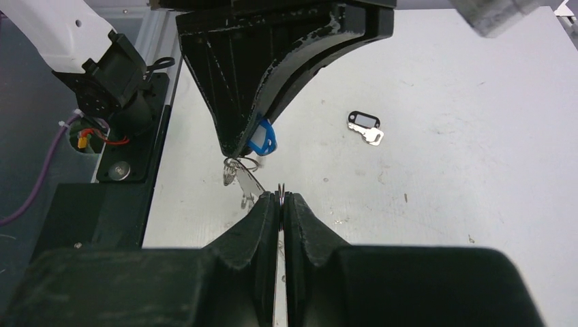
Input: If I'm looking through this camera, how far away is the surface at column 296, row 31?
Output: 12.0 centimetres
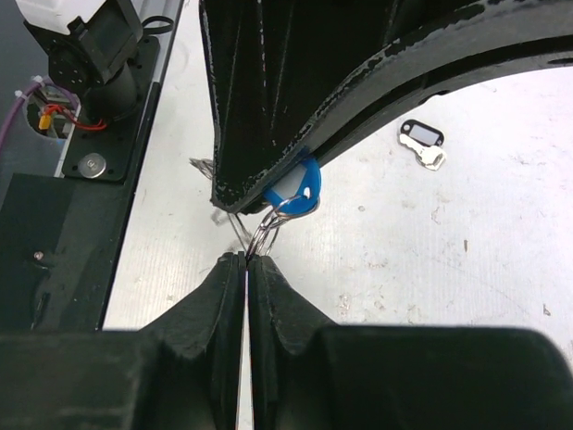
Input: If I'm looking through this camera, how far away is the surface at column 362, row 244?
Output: 41.4 centimetres
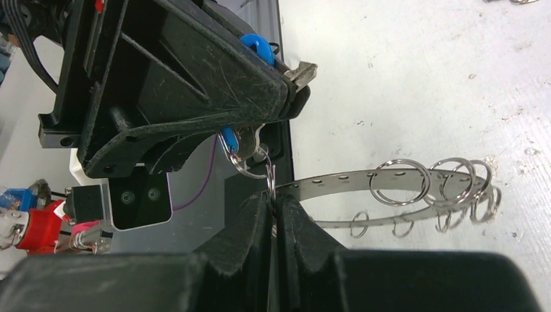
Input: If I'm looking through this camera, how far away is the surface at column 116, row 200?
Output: 19.8 centimetres
